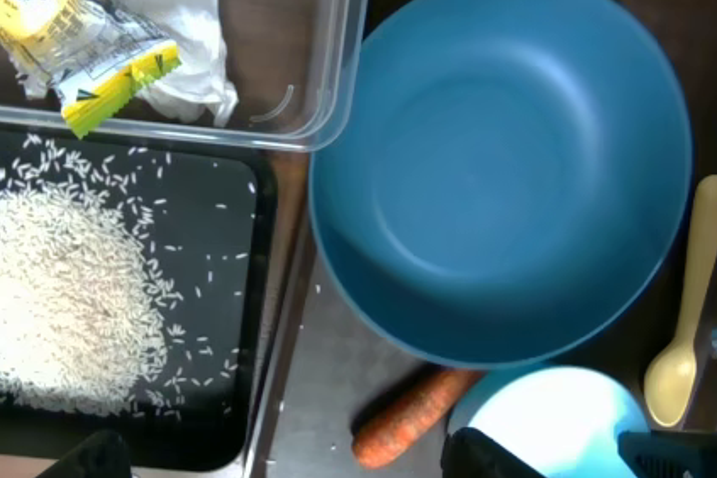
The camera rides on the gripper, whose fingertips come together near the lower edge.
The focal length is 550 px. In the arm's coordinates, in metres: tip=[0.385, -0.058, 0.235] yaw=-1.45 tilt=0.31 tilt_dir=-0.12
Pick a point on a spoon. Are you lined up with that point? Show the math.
Spoon: at (672, 372)
Going straight down, the gripper lands at: (250, 255)
Gap right in the picture: about 0.267 m
Gap up in the picture: about -0.073 m
Picture right, in the arm's axes = (cos(yaw), sin(yaw)) = (cos(-1.45), sin(-1.45)) = (0.121, -0.993)
Picture up, in the arm's axes = (-sin(yaw), cos(yaw)) = (0.993, 0.121)
Move = gap right * picture right + gap up * picture up = 0.267 * (0.121, -0.993) + (-0.073) * (0.993, 0.121) = (-0.040, -0.274) m
Target = tip + move = (0.385, -0.058) + (-0.040, -0.274) = (0.345, -0.332) m
Distance to move = sqrt((-0.040)^2 + (-0.274)^2) = 0.277 m
Lined up (within 0.02 m)? 0.277 >= 0.02, so no
